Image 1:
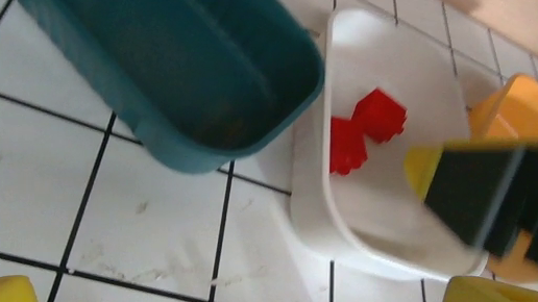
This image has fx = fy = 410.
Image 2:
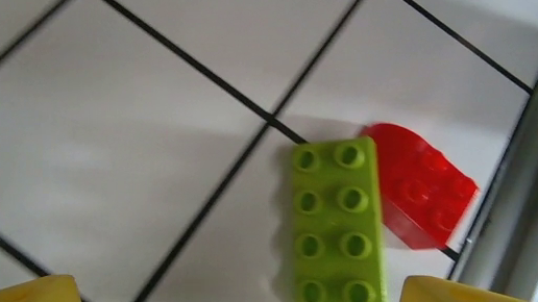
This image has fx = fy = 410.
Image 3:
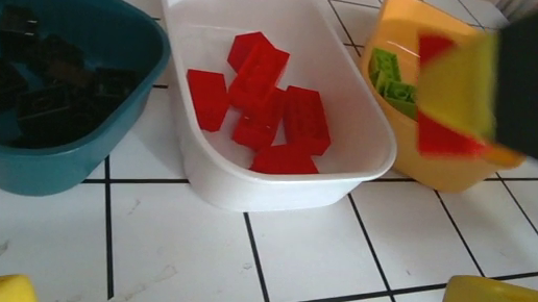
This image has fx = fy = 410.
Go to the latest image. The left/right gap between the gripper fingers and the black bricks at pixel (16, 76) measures 6 inches to the left.
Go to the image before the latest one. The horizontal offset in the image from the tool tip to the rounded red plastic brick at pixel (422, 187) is 3 inches to the right.
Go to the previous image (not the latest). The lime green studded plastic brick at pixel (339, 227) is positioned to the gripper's right.
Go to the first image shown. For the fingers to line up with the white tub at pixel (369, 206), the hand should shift 5 inches to the right.
